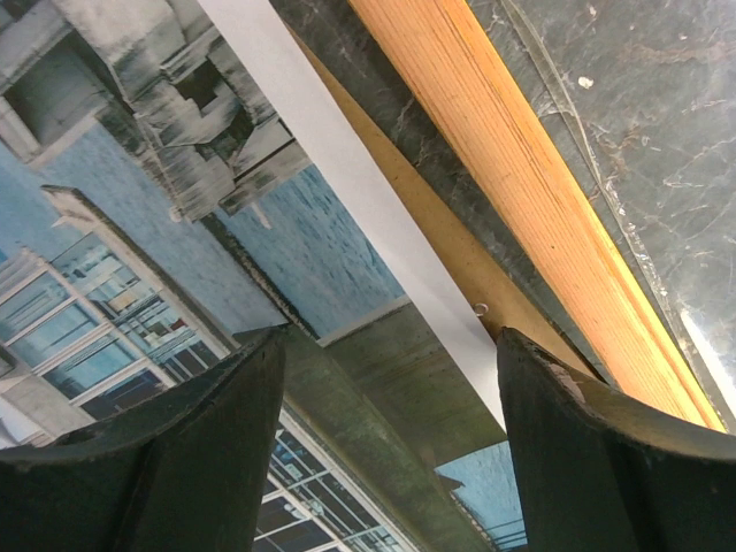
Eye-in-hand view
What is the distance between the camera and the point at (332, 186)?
approximately 13.3 centimetres
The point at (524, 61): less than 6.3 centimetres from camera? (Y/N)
N
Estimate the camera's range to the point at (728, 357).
approximately 15.2 centimetres
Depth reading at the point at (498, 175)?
approximately 11.3 centimetres
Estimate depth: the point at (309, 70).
approximately 11.9 centimetres
